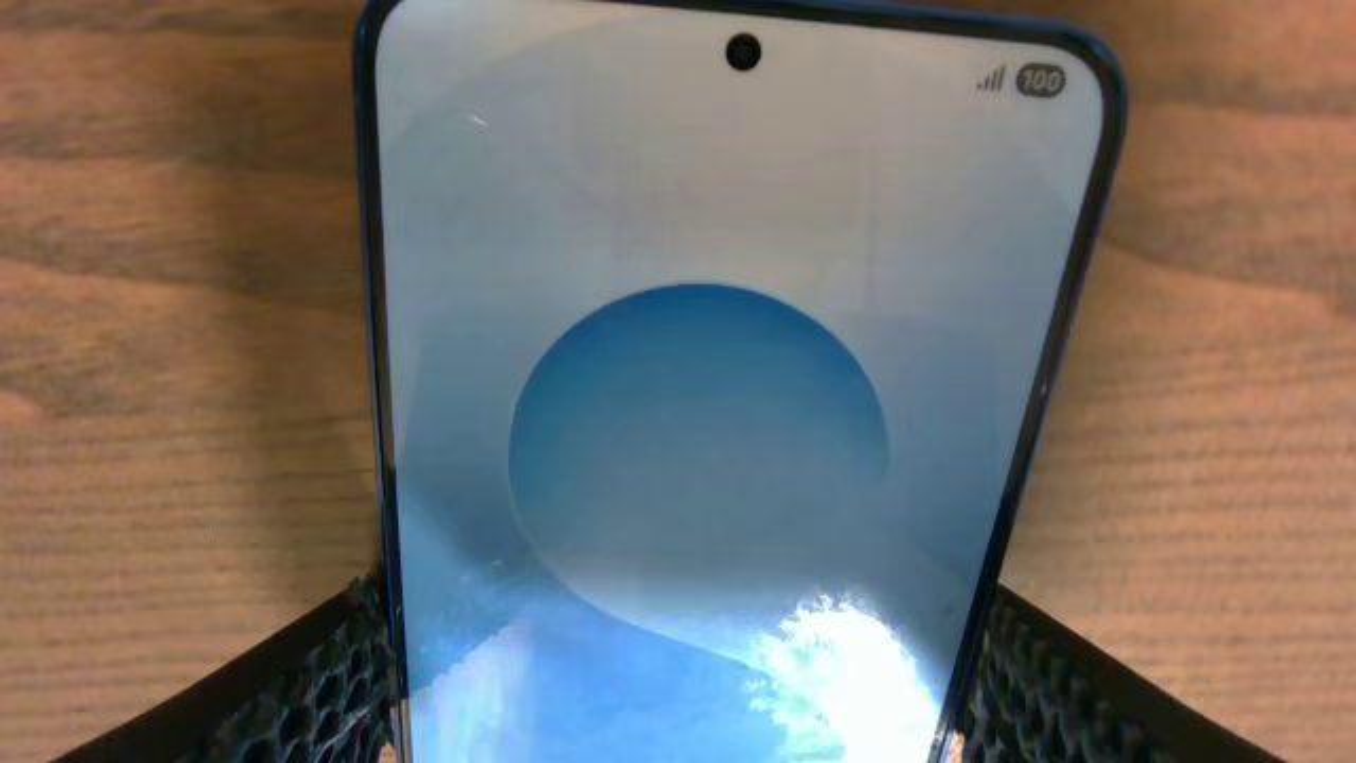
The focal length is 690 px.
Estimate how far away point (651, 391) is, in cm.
7.4
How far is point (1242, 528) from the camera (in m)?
0.090
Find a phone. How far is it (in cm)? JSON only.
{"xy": [732, 210], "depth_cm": 6.7}
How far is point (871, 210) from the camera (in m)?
0.067
